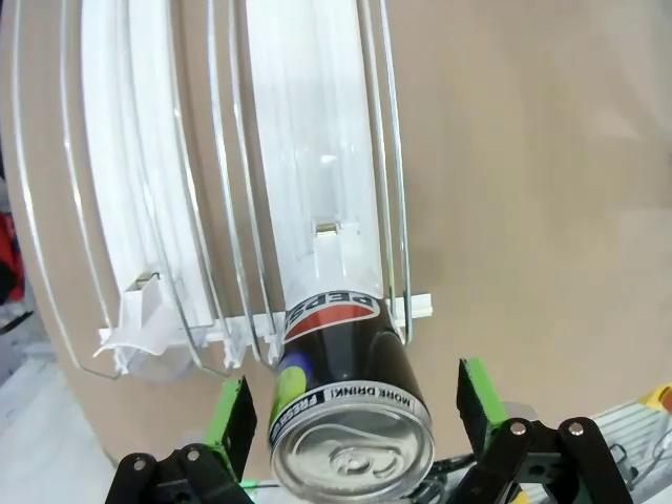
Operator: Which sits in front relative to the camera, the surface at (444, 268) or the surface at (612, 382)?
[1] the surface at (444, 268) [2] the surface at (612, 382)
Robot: [1] the surface at (444, 268)
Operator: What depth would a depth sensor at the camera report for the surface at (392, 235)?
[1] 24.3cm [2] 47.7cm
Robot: [1] 24.3cm
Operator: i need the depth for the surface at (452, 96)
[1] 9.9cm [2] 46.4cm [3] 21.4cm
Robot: [3] 21.4cm
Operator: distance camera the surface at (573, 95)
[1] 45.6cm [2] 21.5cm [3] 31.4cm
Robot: [2] 21.5cm
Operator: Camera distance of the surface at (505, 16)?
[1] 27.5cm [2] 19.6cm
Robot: [2] 19.6cm
